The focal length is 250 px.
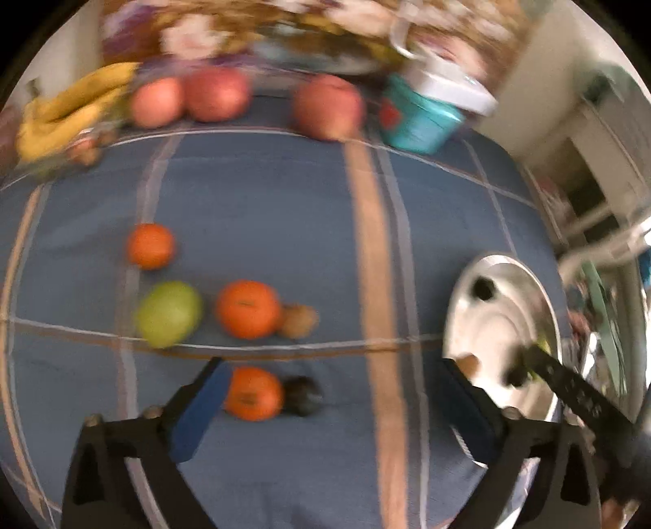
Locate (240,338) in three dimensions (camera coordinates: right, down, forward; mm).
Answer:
(-64, 38, 172)

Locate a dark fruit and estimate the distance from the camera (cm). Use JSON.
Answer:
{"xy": [303, 394], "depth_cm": 15.6}

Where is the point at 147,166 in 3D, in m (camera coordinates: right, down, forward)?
(-0.187, -0.123, 0.186)

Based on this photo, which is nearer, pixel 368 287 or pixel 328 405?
pixel 328 405

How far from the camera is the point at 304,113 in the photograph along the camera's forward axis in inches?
8.58

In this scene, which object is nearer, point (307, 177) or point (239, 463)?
point (239, 463)

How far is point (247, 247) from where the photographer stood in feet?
0.629

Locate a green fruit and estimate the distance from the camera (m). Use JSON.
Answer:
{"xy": [169, 313], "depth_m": 0.137}

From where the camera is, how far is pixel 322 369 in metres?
0.181

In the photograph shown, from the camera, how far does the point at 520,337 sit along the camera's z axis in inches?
9.82

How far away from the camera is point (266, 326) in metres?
0.161

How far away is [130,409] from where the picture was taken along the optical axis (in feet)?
0.424

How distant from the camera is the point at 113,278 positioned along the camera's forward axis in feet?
0.502

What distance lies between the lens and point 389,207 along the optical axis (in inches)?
9.33

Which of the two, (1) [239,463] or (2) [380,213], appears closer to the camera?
(1) [239,463]

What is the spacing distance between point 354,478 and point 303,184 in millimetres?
262

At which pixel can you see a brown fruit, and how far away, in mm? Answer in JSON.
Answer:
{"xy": [299, 321], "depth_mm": 169}

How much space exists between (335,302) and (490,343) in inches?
7.32

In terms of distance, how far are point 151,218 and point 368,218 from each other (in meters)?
0.200

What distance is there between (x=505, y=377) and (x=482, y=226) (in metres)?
0.194

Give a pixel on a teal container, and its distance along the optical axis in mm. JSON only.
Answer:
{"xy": [419, 118], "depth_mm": 233}
